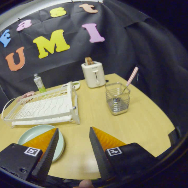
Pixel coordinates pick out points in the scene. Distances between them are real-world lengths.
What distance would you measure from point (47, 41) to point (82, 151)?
38.51 inches

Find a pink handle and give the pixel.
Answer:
(132, 77)

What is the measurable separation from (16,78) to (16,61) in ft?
0.77

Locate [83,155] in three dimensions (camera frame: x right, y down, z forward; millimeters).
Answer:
(-14, 178, 154)

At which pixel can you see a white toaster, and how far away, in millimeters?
(94, 74), 502 millimeters

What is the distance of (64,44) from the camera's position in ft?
2.13

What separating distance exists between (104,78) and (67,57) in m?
0.46

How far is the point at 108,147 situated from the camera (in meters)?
0.08

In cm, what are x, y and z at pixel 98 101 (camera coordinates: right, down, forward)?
(2.2, 4.1, 41.1)

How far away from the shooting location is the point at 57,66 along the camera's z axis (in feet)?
2.40

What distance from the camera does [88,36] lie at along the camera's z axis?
64.9cm

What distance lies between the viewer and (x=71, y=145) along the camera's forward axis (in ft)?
0.62

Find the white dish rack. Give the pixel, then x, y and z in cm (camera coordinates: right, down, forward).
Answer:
[44,107], at (-28.1, 8.7, 41.5)

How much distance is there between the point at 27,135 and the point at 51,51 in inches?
32.25

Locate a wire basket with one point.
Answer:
(117, 98)

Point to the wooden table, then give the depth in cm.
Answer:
[140, 125], 22.1 cm

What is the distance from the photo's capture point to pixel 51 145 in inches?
3.01

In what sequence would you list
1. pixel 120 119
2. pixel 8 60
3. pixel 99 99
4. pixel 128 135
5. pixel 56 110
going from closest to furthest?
pixel 128 135
pixel 120 119
pixel 56 110
pixel 99 99
pixel 8 60

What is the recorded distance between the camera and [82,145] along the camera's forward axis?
0.625ft

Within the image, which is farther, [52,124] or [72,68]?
[72,68]

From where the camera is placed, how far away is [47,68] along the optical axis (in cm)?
71.5

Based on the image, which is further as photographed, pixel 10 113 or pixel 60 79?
pixel 60 79

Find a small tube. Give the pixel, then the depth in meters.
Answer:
(39, 83), 0.530 meters
